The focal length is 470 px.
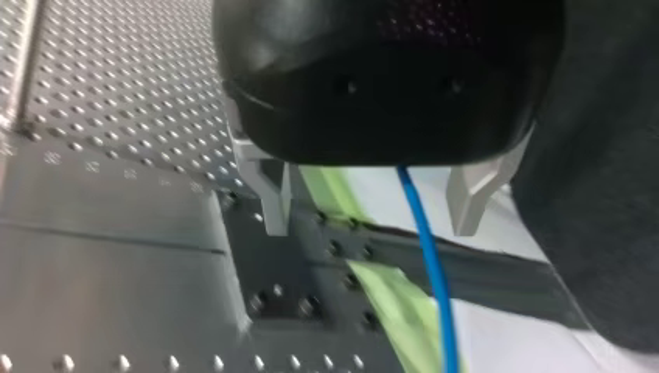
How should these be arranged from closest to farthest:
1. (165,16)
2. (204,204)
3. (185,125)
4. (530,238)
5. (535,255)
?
1. (204,204)
2. (185,125)
3. (165,16)
4. (535,255)
5. (530,238)

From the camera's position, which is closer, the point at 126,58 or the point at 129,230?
the point at 129,230

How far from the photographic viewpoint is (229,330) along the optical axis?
0.228 m

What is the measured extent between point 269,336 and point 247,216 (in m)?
0.086

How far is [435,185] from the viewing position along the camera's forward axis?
20.92 inches

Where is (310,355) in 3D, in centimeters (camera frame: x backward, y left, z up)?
(-24.1, 1.3, -7.9)

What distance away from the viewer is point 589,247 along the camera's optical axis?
0.498 meters

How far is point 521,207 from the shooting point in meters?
0.637

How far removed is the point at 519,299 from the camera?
425 millimetres

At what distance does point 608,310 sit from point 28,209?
1.577 ft

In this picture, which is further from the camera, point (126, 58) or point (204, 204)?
point (126, 58)

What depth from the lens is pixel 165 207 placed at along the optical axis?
0.272m

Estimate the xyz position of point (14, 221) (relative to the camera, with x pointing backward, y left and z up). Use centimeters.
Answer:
(-21.5, 14.5, -0.9)

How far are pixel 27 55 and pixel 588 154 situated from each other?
1.748 feet

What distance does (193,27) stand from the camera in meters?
0.513

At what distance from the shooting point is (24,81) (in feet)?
0.811

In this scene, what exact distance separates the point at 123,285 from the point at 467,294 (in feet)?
0.861

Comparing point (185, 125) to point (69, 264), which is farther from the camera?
point (185, 125)

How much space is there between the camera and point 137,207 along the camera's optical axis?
26.0 cm

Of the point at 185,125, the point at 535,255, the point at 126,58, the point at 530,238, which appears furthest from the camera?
the point at 530,238

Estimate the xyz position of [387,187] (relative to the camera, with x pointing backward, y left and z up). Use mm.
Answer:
(-453, -51, 13)

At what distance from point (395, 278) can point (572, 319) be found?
0.742 feet

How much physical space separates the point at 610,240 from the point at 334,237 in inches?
12.16
